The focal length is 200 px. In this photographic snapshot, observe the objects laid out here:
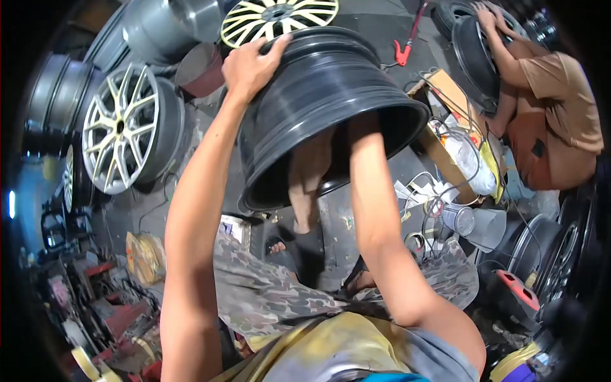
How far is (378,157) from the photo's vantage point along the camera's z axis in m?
0.327

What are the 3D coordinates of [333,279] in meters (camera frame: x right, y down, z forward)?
(0.091, 0.326, 0.738)

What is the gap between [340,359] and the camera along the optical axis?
6.11 inches

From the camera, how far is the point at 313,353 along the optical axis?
0.178 metres

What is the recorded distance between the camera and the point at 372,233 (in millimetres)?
319

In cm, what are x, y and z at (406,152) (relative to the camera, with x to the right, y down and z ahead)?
(36.4, -17.6, 67.0)

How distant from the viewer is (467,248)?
62.6 centimetres

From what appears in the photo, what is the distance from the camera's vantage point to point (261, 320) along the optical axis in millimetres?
347

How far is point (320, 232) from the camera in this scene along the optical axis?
72.2 centimetres

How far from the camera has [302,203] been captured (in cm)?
54.1

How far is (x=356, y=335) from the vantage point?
19.6 cm

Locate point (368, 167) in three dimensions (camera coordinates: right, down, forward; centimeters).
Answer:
(10.0, -5.4, 32.7)
